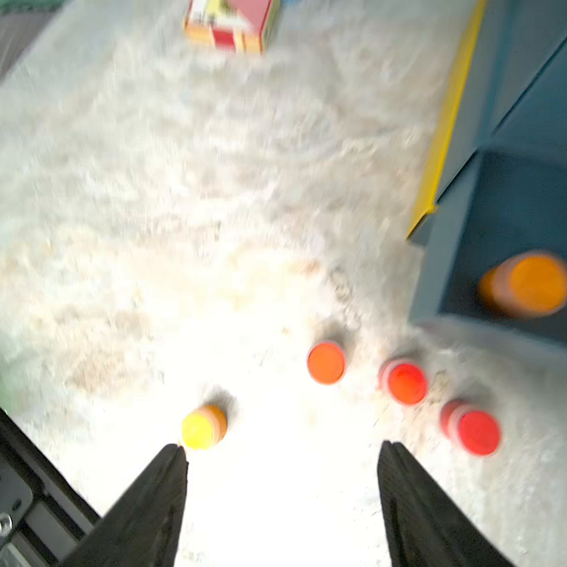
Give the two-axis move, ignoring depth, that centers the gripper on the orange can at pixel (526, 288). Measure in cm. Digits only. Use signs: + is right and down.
13.3, -0.8
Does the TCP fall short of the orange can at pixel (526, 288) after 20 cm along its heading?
no
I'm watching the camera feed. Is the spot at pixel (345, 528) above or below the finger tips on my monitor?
below
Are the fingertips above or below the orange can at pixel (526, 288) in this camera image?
below
